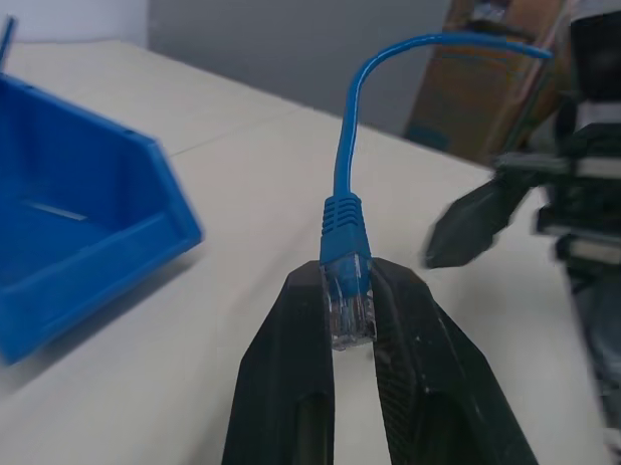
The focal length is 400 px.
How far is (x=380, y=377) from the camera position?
7.5 centimetres

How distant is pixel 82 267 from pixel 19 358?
46mm

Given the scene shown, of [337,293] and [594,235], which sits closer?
[337,293]

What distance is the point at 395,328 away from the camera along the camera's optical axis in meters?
0.069

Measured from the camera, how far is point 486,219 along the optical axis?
0.164 metres

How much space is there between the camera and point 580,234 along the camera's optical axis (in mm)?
160

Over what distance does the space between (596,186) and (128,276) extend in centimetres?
21.9

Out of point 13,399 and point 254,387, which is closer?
point 254,387

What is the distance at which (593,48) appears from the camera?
0.146 metres

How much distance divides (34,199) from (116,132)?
9.6cm

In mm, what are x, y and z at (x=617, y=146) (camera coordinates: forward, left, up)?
(148, -117, 33)

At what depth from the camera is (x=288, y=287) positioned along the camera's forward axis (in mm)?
78

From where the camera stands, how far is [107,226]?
26.3 centimetres

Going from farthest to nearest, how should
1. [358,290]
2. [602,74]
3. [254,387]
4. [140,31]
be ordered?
[140,31], [602,74], [358,290], [254,387]

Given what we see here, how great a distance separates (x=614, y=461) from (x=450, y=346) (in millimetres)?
227

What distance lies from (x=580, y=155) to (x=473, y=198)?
45 mm

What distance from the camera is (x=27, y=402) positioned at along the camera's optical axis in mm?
171

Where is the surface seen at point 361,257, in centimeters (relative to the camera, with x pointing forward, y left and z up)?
(9.3, -1.2, -0.6)

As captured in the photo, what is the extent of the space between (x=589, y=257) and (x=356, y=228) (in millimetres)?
113

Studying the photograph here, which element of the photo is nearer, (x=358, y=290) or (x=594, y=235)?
(x=358, y=290)

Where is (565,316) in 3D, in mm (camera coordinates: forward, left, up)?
(311, -203, -68)

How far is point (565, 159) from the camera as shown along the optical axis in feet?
0.523

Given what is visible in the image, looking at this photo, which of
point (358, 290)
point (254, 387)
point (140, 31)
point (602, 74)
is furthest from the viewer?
point (140, 31)
